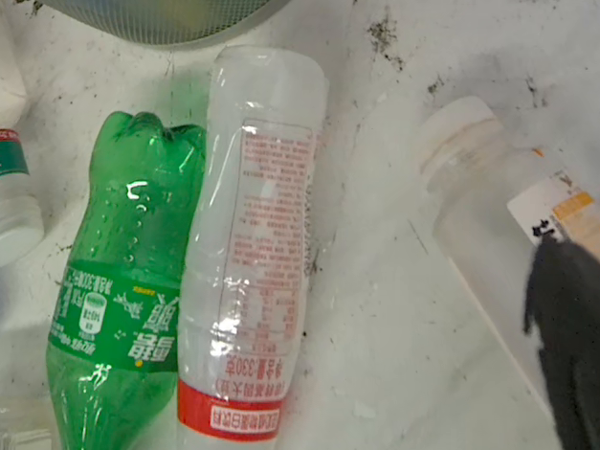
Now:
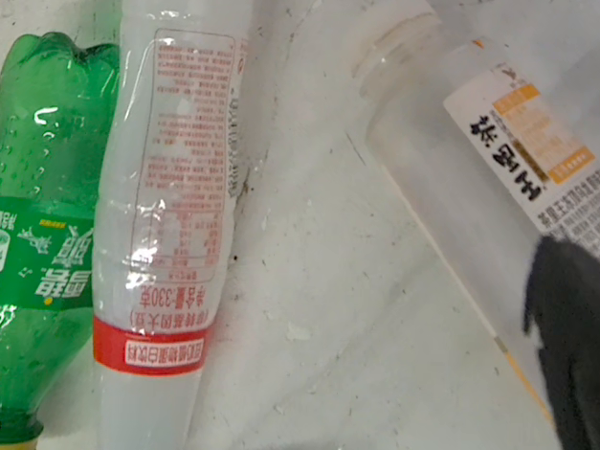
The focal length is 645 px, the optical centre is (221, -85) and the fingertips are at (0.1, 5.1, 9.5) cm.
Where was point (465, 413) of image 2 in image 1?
out of view
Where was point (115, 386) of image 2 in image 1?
[198, 448]
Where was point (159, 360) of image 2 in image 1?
[241, 426]
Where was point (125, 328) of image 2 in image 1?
[210, 394]
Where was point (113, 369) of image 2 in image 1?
[197, 431]
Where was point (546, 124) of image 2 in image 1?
out of view
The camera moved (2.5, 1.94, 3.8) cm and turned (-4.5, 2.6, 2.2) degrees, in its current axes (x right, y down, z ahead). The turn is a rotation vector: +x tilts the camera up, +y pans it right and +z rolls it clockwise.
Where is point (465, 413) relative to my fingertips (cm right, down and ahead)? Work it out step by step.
Same point in image 1: out of view, so can't triangulate
Depth ≈ 22.0 cm
Right of the camera ≈ 8.3 cm
Down from the camera ≈ 15.9 cm
From the fingertips = (right, down, depth) - fingertips = (8.3, 15.9, 22.0) - (0.1, 5.1, 9.5) = (8.2, 10.8, 12.5) cm
Between the fingers? no
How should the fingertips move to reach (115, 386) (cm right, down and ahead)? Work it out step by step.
Same point in image 1: (198, 448)
Lens distortion: small
Corrected for the turn = (198, 448) rotated by (4.5, -2.6, -2.2) degrees = (189, 370)
Parallax in x = 189 - 115 = 74 px
Pixels from centre = 189 - 221 = -32 px
Depth = (focal length * move right - pixels from centre * move ahead) / parallax = (645 * 2.5 - (-32) * 3.8) / 74 = (1612.5 - (-121.6)) / 74 = 1734.1 / 74 = 23.4 cm
Right of the camera ≈ -3.9 cm
Down from the camera ≈ 15.9 cm
From the fingertips = (right, down, depth) - fingertips = (-3.9, 15.9, 23.4) - (0.1, 5.1, 9.5) = (-4.0, 10.8, 13.9) cm
Between the fingers? no
